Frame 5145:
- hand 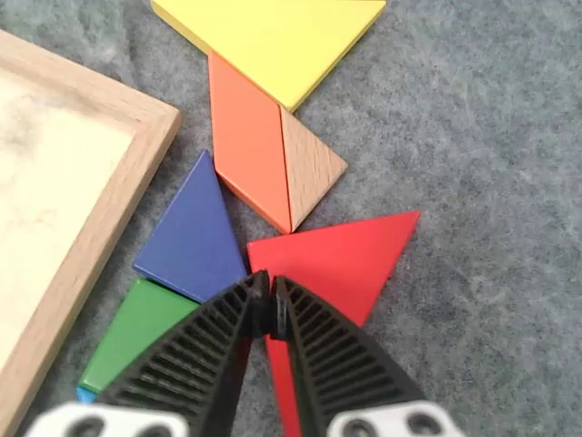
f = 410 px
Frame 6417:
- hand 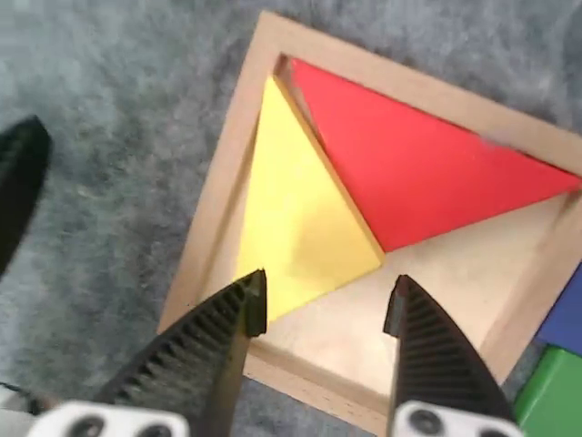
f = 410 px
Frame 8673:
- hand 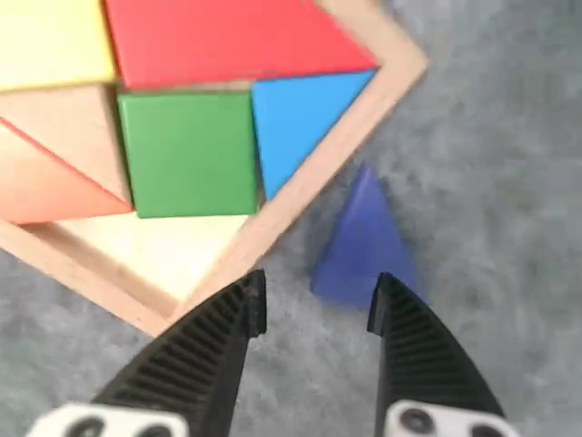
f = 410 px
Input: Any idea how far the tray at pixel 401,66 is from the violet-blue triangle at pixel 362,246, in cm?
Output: 5.8
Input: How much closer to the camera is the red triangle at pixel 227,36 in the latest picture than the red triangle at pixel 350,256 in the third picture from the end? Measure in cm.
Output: 4.1
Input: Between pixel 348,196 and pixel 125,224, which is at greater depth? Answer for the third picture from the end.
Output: pixel 348,196
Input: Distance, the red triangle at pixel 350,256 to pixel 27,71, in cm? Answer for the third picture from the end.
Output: 13.0
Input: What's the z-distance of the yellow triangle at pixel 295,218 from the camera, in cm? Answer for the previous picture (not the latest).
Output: 13.5
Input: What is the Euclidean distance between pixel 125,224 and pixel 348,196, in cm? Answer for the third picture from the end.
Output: 8.2
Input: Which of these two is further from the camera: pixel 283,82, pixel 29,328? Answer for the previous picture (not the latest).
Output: pixel 29,328
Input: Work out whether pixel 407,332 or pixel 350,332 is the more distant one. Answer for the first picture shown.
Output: pixel 407,332
